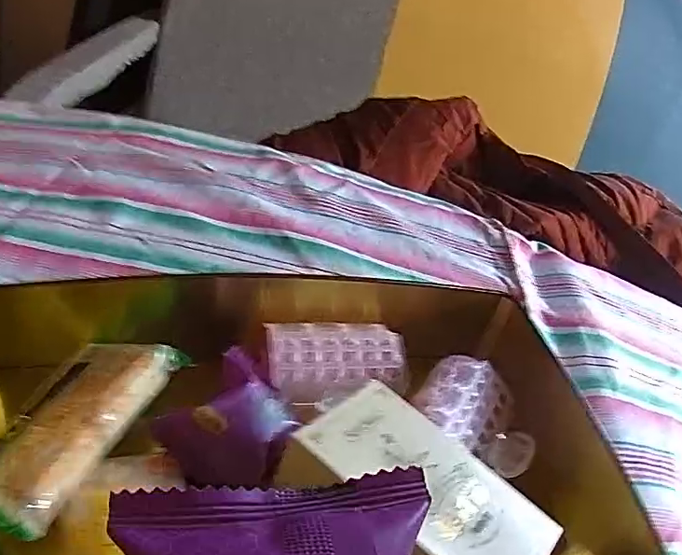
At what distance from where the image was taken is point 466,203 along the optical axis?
1.895 feet

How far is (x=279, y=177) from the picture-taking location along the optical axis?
0.45m

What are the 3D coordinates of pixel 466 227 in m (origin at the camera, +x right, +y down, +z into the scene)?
(0.103, -0.044, 0.469)

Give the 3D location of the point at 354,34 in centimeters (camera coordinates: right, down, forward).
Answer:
(3.1, -41.0, 90.5)

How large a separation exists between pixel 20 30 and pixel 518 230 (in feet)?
3.98

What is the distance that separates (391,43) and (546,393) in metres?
0.79

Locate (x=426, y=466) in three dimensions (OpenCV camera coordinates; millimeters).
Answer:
(31, 66, 194)

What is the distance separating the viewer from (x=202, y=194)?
0.41 metres

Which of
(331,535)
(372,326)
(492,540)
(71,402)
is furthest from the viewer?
(372,326)

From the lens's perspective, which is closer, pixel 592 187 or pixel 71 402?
pixel 71 402

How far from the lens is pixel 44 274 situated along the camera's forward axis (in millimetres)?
303

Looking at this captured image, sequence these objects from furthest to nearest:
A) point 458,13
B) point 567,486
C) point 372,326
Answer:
1. point 458,13
2. point 372,326
3. point 567,486

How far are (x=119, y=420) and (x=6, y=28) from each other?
1339 millimetres

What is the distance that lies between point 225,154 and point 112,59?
1.339 ft

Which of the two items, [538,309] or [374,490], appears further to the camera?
[538,309]

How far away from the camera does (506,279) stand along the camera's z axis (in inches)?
16.38

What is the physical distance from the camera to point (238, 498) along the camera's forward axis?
0.09m

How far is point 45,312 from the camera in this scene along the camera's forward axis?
0.756 feet

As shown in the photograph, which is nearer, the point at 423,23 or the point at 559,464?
the point at 559,464

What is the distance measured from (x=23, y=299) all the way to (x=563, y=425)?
0.827ft

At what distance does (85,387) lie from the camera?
208mm

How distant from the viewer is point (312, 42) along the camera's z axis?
912mm

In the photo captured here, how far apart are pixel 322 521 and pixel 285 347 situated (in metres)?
0.17
